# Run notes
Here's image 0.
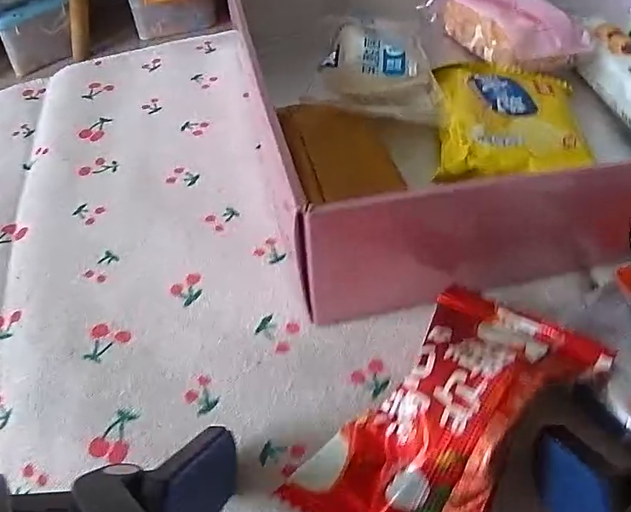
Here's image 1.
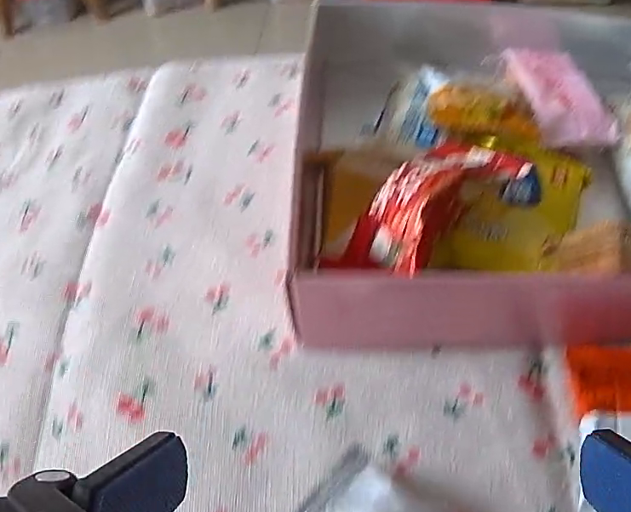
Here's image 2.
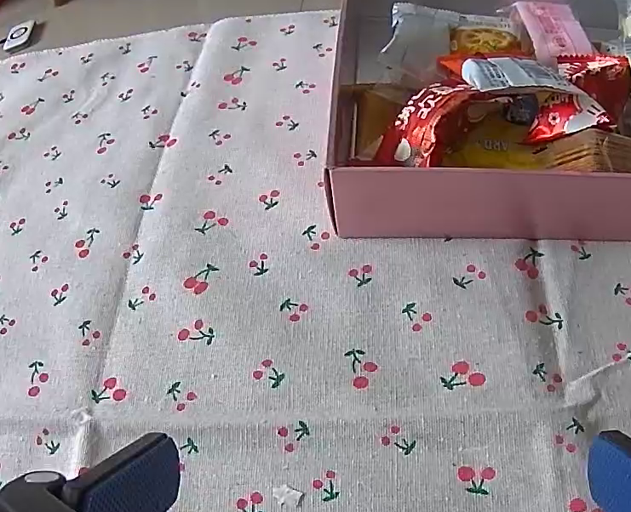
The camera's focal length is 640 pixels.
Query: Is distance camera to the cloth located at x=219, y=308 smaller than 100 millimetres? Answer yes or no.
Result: No.
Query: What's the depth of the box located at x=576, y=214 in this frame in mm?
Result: 264
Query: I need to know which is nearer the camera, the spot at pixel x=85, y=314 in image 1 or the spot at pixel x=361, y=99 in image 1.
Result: spot at pixel x=85, y=314 in image 1
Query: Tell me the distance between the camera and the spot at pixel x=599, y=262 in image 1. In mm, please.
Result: 202
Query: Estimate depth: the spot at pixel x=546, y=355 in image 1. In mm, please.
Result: 229
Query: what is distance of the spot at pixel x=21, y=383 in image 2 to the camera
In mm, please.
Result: 270
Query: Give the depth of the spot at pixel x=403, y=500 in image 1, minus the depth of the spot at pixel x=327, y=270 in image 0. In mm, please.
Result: 29
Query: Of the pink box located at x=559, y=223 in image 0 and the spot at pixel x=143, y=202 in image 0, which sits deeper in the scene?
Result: spot at pixel x=143, y=202 in image 0
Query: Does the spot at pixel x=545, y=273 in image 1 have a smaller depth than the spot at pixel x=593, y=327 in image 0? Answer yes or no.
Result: No.
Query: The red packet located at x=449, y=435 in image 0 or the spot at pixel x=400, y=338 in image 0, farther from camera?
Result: spot at pixel x=400, y=338 in image 0
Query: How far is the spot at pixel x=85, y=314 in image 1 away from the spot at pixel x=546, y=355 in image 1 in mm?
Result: 190
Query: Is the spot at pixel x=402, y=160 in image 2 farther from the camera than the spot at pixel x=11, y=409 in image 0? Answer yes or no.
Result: Yes.
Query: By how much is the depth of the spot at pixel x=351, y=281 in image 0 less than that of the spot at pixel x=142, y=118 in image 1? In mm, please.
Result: 173
